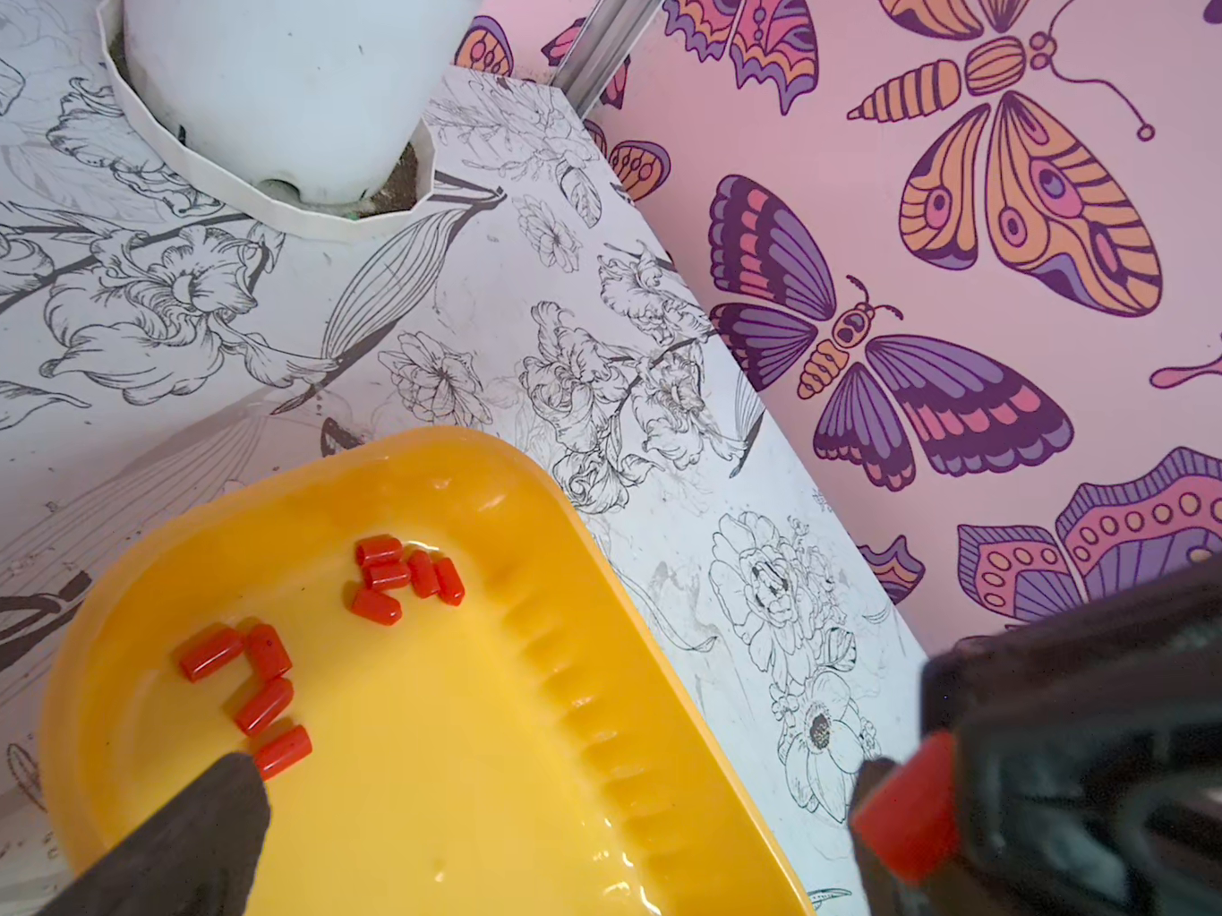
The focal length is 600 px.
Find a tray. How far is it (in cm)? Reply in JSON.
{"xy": [475, 807], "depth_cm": 22.6}
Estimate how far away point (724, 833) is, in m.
0.223
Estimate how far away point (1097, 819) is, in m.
0.062
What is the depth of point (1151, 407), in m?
0.404
